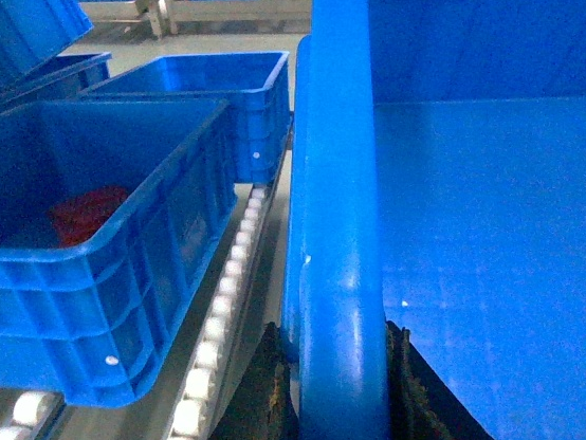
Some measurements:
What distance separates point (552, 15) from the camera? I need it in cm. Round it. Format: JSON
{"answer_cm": 24}
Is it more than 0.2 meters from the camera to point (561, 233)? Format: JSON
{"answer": true}
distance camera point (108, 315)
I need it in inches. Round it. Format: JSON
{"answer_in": 13}
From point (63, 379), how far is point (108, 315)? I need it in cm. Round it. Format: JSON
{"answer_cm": 8}
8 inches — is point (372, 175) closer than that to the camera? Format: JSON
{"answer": true}
